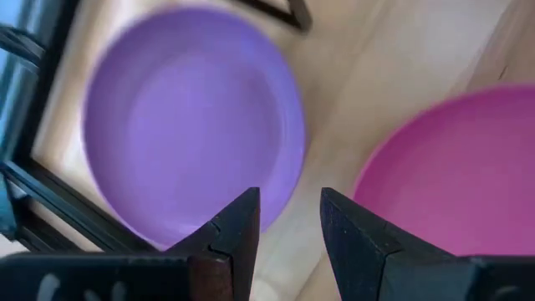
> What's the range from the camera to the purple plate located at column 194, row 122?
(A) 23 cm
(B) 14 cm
A
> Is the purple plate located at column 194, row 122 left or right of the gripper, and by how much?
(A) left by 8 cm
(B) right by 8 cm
A
